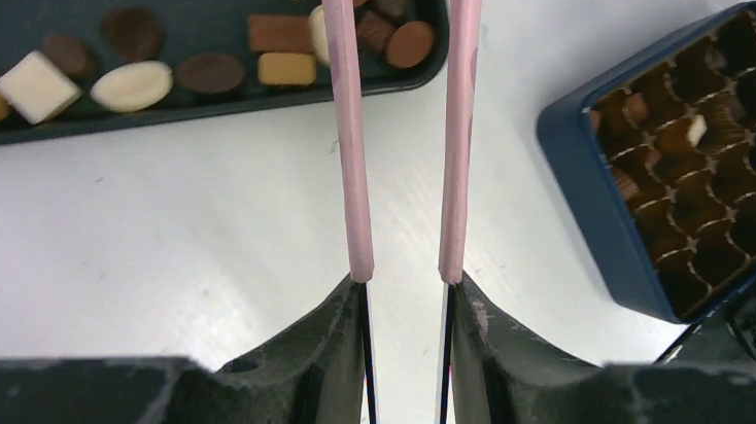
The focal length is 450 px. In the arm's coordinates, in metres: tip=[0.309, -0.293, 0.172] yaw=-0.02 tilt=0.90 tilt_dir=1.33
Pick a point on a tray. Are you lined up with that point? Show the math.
Tray: at (684, 239)
Going straight down, the gripper lands at: (348, 245)
Error right in the image ≈ 0.242 m
Error up in the image ≈ 0.000 m
Image right, in the arm's axes = (cos(yaw), sin(yaw)) = (cos(-0.02), sin(-0.02)) = (1.000, -0.020)
Image up, in the arm's axes = (-sin(yaw), cos(yaw)) = (0.020, 1.000)
Move = error right × image right + error up × image up = 0.242 × (1.000, -0.020) + 0.000 × (0.020, 1.000) = (0.242, -0.005) m
New position = tip + move = (0.309, -0.293) + (0.242, -0.005) = (0.551, -0.298) m
Distance to move = √(0.242² + (-0.005)²) = 0.242 m
Lined up (within 0.02 m)? 0.242 ≥ 0.02, so no
